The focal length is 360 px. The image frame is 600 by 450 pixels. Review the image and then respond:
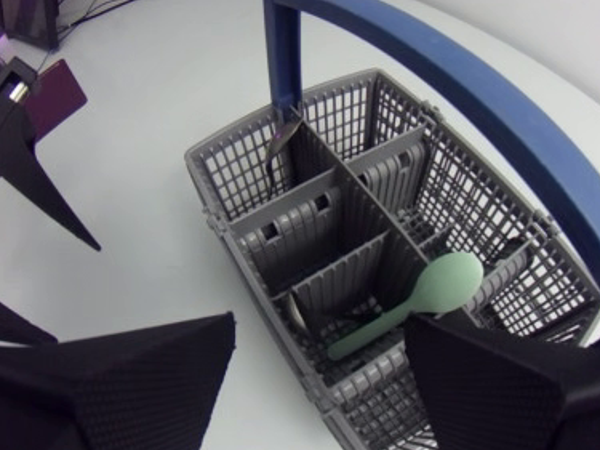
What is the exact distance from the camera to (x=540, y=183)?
0.234 feet

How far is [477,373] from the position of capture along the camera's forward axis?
0.223 feet

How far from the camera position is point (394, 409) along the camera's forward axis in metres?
0.226

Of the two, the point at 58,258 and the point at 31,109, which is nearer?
the point at 58,258

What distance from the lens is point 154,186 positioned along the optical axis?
0.359 meters

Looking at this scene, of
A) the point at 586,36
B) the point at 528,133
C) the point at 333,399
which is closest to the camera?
the point at 528,133

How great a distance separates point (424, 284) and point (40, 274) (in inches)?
14.69

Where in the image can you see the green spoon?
(412, 305)

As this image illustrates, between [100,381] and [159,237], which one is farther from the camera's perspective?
[159,237]

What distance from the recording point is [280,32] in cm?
17.0

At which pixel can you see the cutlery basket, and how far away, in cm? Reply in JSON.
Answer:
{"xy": [458, 191], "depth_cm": 22.5}

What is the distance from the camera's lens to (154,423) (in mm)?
63

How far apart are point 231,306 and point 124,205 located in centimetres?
16.8

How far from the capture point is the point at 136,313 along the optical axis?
288mm

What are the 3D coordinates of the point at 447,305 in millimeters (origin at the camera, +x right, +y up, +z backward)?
(66, -36, -152)

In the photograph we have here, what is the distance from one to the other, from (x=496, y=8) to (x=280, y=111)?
470 millimetres

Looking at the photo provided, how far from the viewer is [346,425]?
0.131 meters

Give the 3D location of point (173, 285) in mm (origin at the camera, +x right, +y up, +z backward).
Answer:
(-110, -52, -299)
